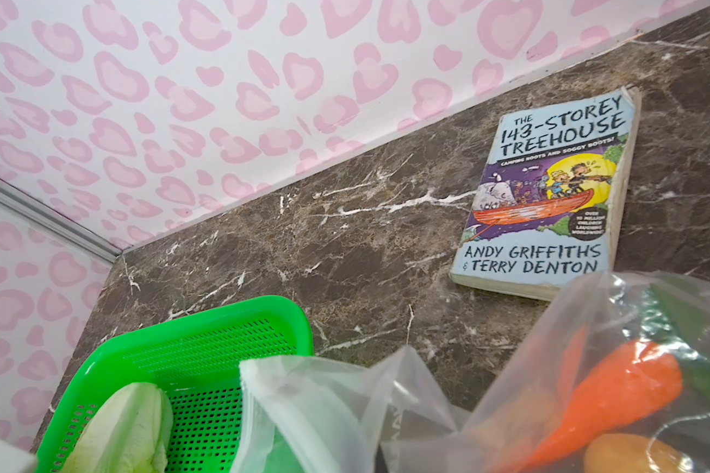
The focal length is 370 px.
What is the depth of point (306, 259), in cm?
50.3
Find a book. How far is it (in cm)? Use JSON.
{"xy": [541, 233], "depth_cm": 32.3}
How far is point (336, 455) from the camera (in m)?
0.080
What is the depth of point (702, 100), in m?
0.337
